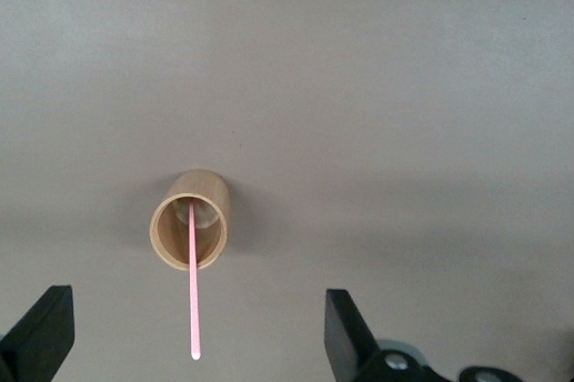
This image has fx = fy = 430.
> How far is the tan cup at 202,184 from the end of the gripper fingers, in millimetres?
315 mm
